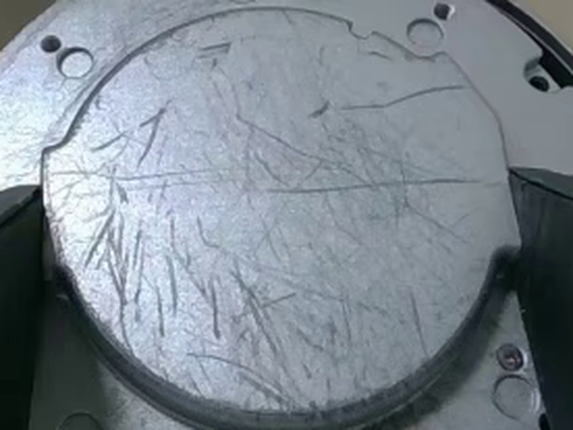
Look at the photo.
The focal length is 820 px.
Operator: Compute the depth of the spot at <46, 426> in camera coordinates. Tell me briefly.
Robot: Depth: 9.3 centimeters.
Operator: depth of the spot at <82, 302>
Tell me briefly.
Robot: 9.3 centimeters or so.
Operator: Quick one: depth of the spot at <505, 90>? Tell me briefly.
Robot: Maybe 10.7 centimeters.
Operator: what is distance of the spot at <347, 412> to the camera
Tell me briefly.
Robot: It's about 9.1 centimeters away.
Operator: Need depth of the spot at <248, 366> from the camera. Tell me briefly.
Robot: It's 9.1 centimeters away.
